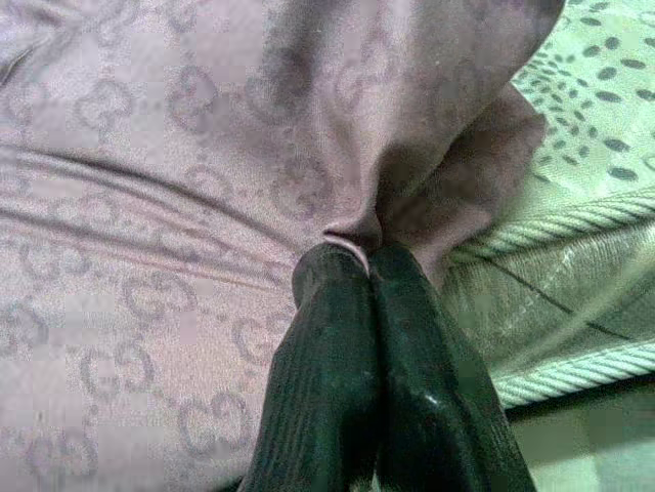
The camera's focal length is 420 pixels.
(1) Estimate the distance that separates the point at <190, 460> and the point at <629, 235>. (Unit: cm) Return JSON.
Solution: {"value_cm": 14.4}
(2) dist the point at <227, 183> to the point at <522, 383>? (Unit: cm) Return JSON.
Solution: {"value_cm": 14.0}
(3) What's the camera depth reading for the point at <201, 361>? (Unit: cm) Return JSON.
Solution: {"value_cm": 10.6}
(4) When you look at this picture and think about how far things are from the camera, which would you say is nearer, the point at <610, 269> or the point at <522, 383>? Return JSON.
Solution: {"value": "point at <610, 269>"}
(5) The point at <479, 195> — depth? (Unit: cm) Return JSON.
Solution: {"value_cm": 12.3}
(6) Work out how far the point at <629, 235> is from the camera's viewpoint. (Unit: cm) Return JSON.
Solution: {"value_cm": 13.3}
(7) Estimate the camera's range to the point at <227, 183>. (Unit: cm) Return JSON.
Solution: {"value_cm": 11.3}
